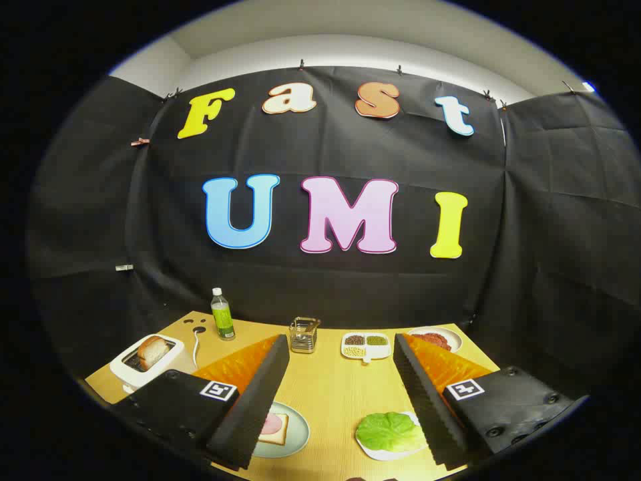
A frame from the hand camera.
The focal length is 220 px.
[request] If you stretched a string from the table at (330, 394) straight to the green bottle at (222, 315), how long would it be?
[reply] 437 mm
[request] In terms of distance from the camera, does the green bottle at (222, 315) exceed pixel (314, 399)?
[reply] Yes
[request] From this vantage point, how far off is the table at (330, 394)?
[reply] 396 mm
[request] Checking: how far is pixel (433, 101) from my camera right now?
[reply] 735 mm
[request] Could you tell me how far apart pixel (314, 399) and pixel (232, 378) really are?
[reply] 447 mm
